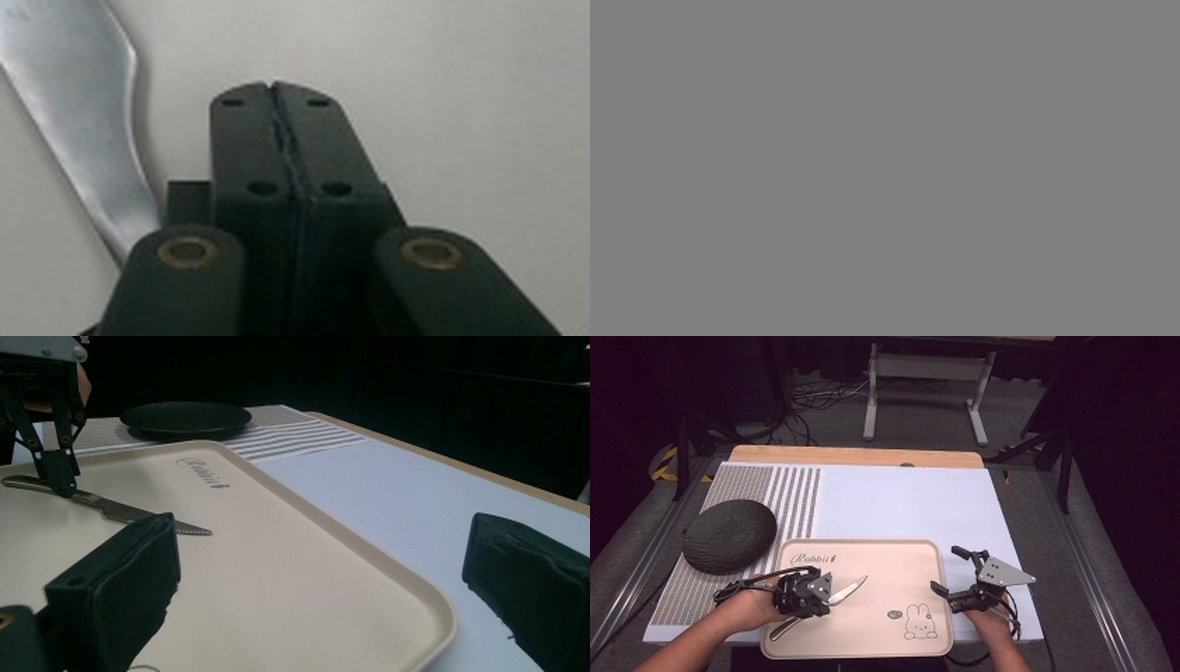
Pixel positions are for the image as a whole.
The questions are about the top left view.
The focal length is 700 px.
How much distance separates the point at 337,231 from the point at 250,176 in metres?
0.012

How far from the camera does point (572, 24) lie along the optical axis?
13.2 centimetres

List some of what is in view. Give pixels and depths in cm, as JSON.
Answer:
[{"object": "knife", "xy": [33, 10], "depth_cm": 11.7}]

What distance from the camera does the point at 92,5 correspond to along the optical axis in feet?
0.388

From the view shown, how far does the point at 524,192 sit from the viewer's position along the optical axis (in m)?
0.130

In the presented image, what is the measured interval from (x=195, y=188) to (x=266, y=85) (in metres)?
0.035

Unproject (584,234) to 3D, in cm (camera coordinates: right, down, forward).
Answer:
(5.1, 1.2, 13.1)

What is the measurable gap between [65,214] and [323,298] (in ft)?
0.182

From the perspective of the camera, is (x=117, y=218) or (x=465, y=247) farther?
(x=117, y=218)

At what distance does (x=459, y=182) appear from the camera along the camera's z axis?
12.8 centimetres

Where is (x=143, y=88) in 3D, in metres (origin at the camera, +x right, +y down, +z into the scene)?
(-0.027, -0.014, 0.120)

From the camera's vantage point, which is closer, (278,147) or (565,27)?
(278,147)

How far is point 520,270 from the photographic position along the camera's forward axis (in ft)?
0.424

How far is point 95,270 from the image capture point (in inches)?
4.61

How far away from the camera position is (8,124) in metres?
0.116

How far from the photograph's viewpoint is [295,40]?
124 mm

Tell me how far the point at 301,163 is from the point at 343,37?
0.045 m

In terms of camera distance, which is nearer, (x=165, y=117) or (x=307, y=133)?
(x=307, y=133)
